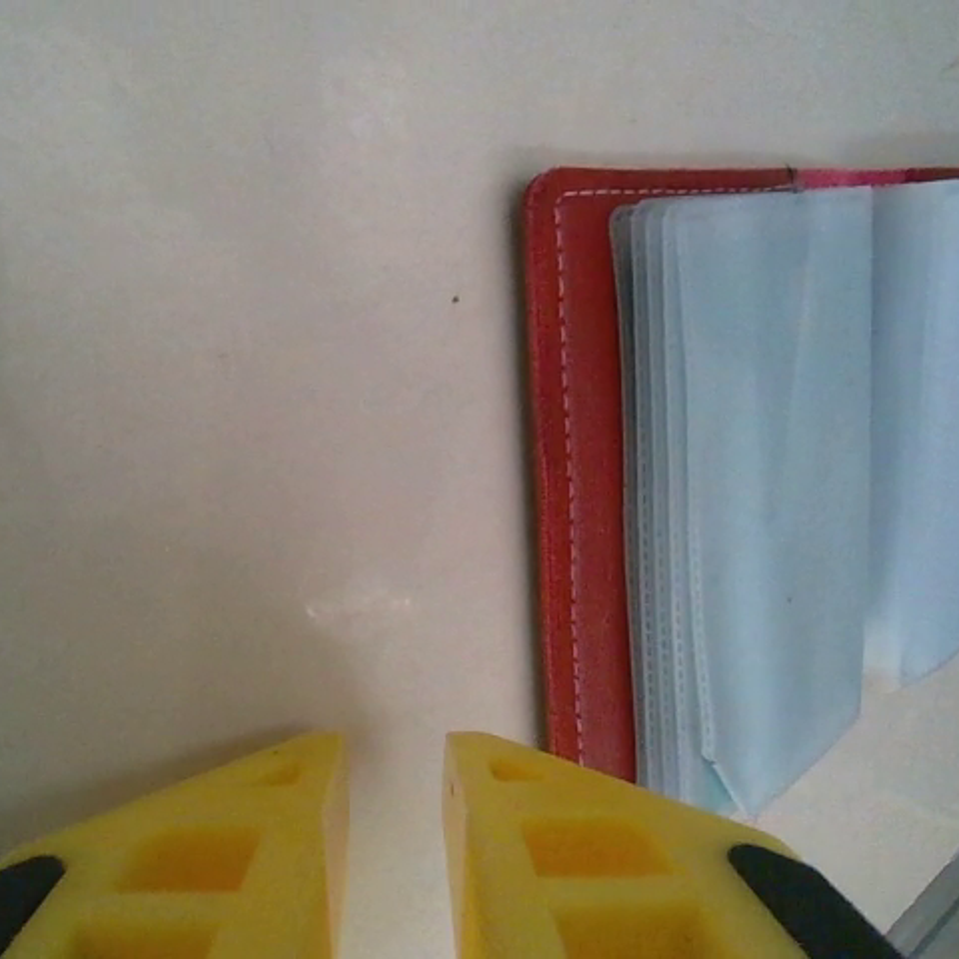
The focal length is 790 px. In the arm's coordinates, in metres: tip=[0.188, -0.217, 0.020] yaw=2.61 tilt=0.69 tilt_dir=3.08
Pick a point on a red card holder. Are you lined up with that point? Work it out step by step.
Red card holder: pixel (574, 350)
Spot straight below the gripper: (369, 752)
Gap right in the picture ≈ 0.028 m
Gap up in the picture ≈ 0.049 m
Picture right, in the arm's axes = (cos(yaw), sin(yaw)) = (cos(2.61), sin(2.61)) = (-0.862, 0.507)
Picture up, in the arm's axes = (-sin(yaw), cos(yaw)) = (-0.507, -0.862)
Move = gap right × picture right + gap up × picture up = 0.028 × (-0.862, 0.507) + 0.049 × (-0.507, -0.862) = (-0.049, -0.028) m
New position = tip + move = (0.188, -0.217) + (-0.049, -0.028) = (0.139, -0.245) m
Distance to move = √((-0.049)² + (-0.028)²) = 0.056 m
Lined up (within 0.02 m)? 0.056 ≥ 0.02, so no
